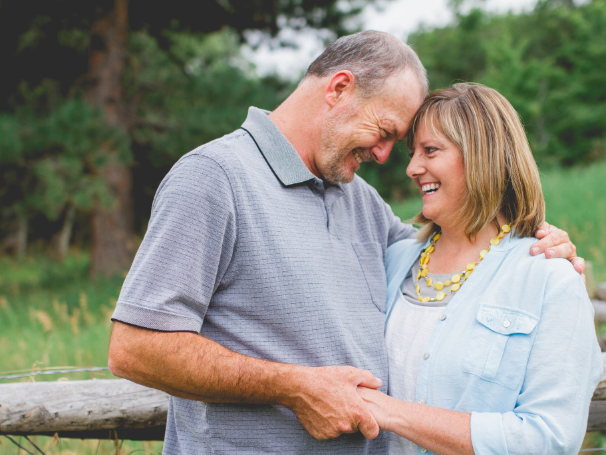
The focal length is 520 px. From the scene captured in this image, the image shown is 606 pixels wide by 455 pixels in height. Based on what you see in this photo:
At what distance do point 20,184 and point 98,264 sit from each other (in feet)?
5.89

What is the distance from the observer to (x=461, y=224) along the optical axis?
7.15 ft

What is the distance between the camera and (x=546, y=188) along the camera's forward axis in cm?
1045

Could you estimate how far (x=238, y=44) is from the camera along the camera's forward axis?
973 cm

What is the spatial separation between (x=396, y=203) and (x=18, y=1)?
29.5 feet

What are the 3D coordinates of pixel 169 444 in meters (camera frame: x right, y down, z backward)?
(-0.49, 0.79, -1.90)

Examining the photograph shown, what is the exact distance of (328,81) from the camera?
2.23 m

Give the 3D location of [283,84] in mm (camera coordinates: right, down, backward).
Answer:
(-395, -2949, -10729)

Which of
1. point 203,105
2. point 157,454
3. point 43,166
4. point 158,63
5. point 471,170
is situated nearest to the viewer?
point 471,170

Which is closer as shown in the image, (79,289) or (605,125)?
(79,289)

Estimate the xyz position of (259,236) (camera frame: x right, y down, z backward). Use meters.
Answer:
(-0.15, 0.03, -1.78)

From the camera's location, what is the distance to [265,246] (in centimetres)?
179

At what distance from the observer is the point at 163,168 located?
10.8m

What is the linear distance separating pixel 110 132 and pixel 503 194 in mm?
6460

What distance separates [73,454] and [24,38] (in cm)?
811

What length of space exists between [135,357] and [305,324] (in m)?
0.57

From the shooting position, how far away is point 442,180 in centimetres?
216

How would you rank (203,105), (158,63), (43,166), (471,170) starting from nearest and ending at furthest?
1. (471,170)
2. (43,166)
3. (203,105)
4. (158,63)

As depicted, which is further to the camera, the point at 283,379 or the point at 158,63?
the point at 158,63

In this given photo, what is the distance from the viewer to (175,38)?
11.5 meters

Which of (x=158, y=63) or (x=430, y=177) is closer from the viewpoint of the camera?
(x=430, y=177)

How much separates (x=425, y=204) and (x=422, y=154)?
0.70 feet

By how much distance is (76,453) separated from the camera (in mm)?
3023
